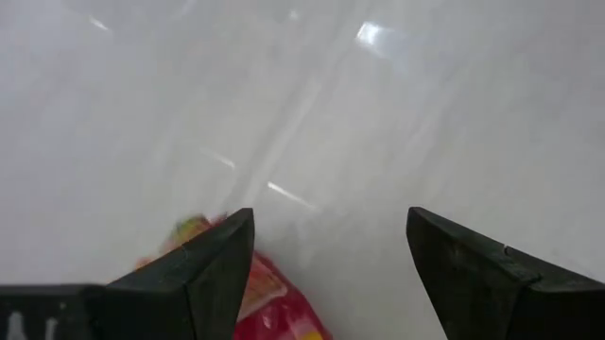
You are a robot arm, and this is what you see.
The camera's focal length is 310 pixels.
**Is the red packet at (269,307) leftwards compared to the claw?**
yes

